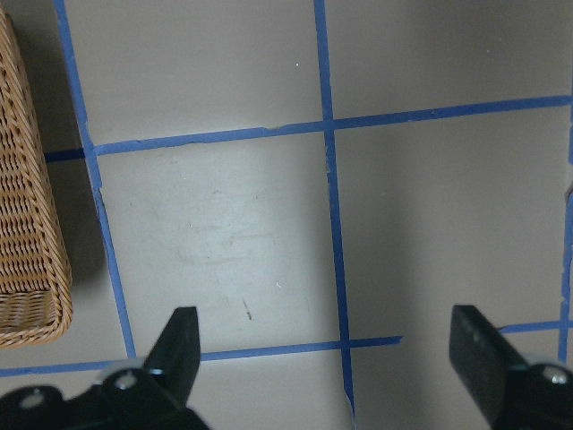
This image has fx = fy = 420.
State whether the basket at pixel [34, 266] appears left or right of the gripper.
Left
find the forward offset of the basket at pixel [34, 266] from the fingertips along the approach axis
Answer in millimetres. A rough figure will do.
250 millimeters
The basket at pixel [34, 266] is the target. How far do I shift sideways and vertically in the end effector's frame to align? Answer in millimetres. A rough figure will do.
281 millimeters to the left and 69 millimeters down
